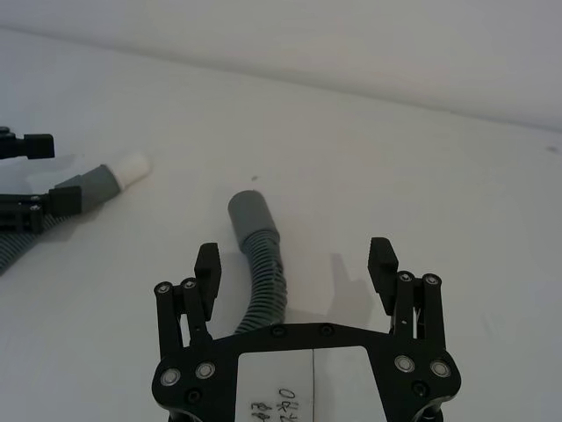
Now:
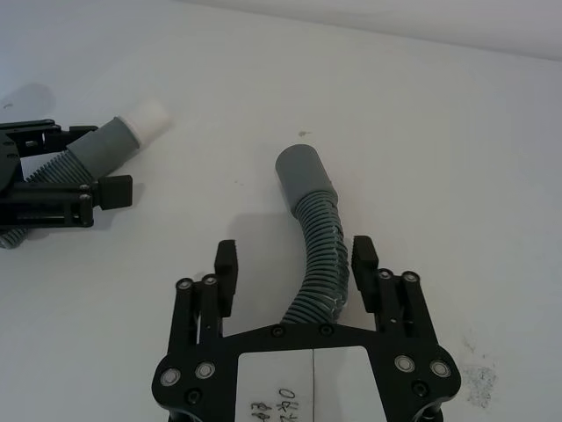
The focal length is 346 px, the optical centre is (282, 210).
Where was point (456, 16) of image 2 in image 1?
[387, 81]
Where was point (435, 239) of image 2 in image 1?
[361, 271]
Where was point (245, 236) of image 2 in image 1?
hidden
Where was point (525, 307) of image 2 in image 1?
hidden
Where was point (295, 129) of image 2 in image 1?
[249, 174]
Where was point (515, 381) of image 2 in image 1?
hidden
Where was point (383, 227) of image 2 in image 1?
[319, 261]
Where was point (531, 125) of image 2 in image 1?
[444, 174]
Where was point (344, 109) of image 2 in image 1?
[291, 159]
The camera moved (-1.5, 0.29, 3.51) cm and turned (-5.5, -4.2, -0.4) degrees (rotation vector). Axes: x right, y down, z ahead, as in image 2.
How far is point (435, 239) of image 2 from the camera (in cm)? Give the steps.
Match in image 1: (361, 271)
Lens distortion: small
With the camera's turn undone = (361, 271) rotated by (5.5, 4.2, 0.4) degrees = (387, 239)
Parallax in x = 387 - 435 = -48 px
Pixels from centre = 387 - 282 = 105 px
Depth = (focal length * move right - pixels from centre * move ahead) / parallax = (346 * (-1.5) - 105 * 3.51) / (-48) = (-519 - 368.55) / (-48) = -887.55 / (-48) = 18.5 cm
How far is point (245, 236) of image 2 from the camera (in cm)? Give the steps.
Match in image 1: hidden, so can't triangulate
Estimated depth ≈ 19.1 cm
